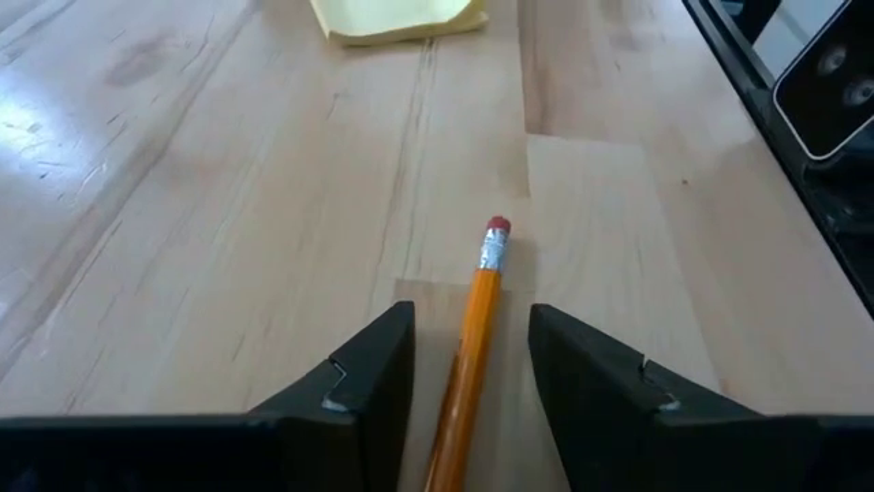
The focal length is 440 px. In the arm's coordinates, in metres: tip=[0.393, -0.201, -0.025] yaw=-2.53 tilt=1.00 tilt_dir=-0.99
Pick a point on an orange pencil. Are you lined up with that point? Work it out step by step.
Orange pencil: pixel (481, 280)
Spot straight below the gripper: (480, 326)
Offset right in the image ≈ 0.001 m
Offset up in the image ≈ 0.013 m
Image right, in the arm's axes = (cos(yaw), sin(yaw)) = (cos(-2.53), sin(-2.53)) = (-0.819, -0.574)
Image up, in the arm's axes = (-sin(yaw), cos(yaw)) = (0.574, -0.819)
Move = offset right * image right + offset up * image up = 0.001 * (-0.819, -0.574) + 0.013 * (0.574, -0.819) = (0.007, -0.011) m
Target = tip + move = (0.393, -0.201) + (0.007, -0.011) = (0.400, -0.212) m
Distance to move = sqrt(0.007^2 + (-0.011)^2) = 0.013 m
Lined up (within 0.02 m)? 0.013 < 0.02, so yes
